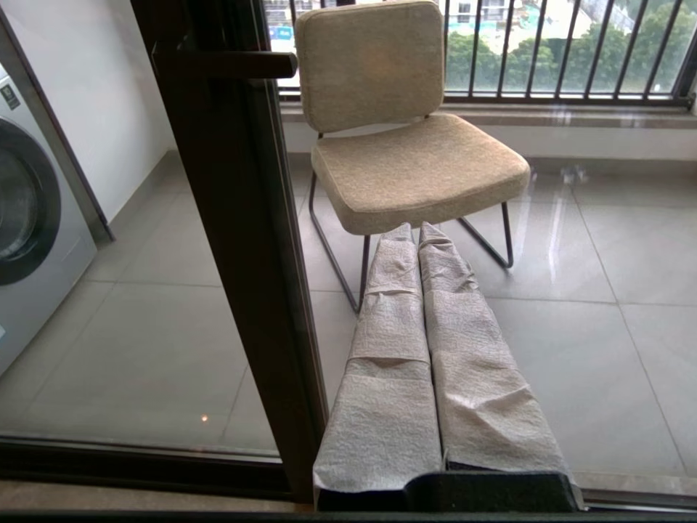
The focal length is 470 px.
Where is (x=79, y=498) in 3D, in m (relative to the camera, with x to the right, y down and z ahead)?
(-0.619, 0.548, 1.111)

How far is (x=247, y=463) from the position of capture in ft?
3.54

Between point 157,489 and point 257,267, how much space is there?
826mm

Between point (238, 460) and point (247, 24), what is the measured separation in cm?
95.6

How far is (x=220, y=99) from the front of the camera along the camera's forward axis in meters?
0.44

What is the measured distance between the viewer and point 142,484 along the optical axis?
1125mm

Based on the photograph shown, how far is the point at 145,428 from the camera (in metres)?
1.28

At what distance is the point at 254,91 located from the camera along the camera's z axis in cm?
45.7

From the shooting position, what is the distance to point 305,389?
29.41 inches

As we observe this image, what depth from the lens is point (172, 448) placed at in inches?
44.29

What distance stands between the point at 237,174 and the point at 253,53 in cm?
15.3

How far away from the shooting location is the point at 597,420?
3.877 ft

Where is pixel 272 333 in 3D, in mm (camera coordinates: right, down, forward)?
(-104, 101, 658)

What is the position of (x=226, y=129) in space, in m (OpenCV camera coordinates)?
(-0.117, -0.126, 0.464)

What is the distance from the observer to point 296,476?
97.2 centimetres
